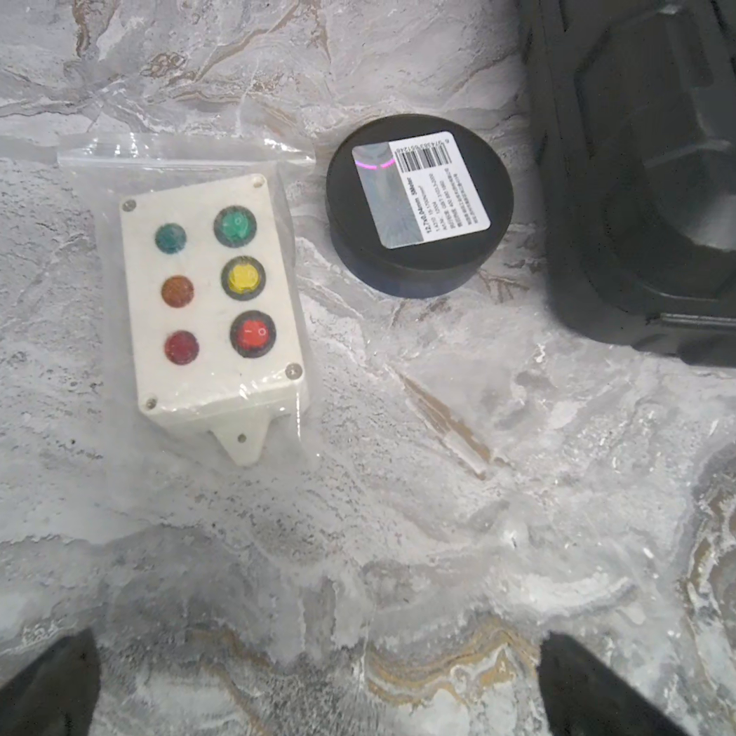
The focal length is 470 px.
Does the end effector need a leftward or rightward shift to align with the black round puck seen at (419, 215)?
Right!
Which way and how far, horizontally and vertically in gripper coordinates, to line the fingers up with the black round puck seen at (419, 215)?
Move the gripper 1.7 in right and 2.5 in up.
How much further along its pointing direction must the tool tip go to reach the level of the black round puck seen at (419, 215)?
About 6.0 in, forward only.
